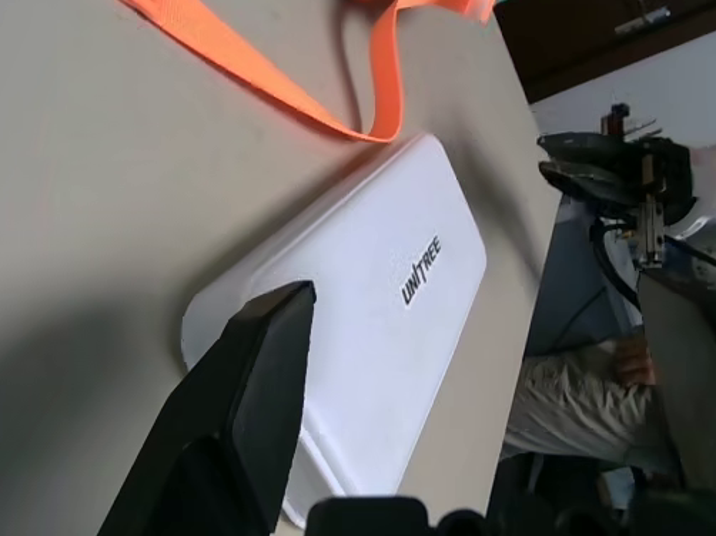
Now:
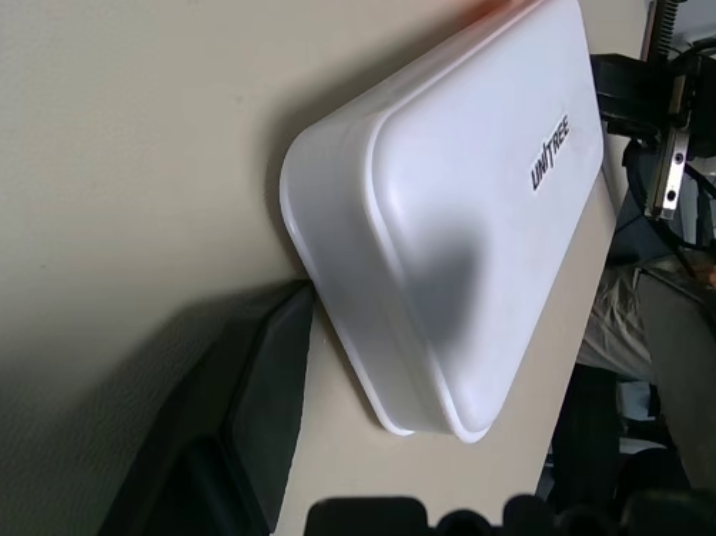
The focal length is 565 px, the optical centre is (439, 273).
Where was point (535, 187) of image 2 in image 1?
[408, 302]
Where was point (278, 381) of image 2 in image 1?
on the gripper
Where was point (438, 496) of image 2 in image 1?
out of view
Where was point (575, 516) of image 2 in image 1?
on the gripper
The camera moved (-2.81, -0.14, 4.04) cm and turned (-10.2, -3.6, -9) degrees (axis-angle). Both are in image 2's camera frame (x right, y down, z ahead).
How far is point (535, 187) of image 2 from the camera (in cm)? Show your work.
Same point in image 1: (408, 302)
Lens distortion: small
With the camera's turn undone = (408, 302) rotated by (10.2, 3.6, 9) degrees = (447, 199)
Disparity in x = 447 - 535 = -88 px
Pixels from centre = 447 - 439 = 8 px
Depth = (focal length * move right - pixels from centre * move ahead) / disparity = (565 * (-2.81) - 8 * 4.04) / (-88) = (-1587.65 - 32.32) / (-88) = -1619.97 / (-88) = 18.4 cm
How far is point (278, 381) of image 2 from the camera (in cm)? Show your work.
Same point in image 1: it moves with the camera, so can't triangulate
Depth ≈ 10.1 cm
